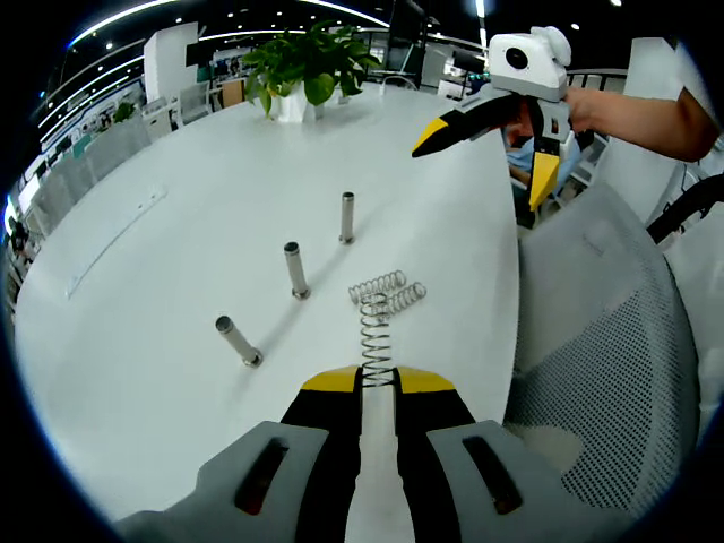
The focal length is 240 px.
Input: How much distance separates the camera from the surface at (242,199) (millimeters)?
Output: 300mm.
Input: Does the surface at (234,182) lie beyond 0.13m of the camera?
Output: Yes.
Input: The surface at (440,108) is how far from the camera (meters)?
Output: 0.948m.
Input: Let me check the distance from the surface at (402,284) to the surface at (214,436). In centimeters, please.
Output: 21.5cm.
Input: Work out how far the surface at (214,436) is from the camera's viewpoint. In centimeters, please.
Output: 11.5cm.
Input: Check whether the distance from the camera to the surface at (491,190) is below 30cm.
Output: No.
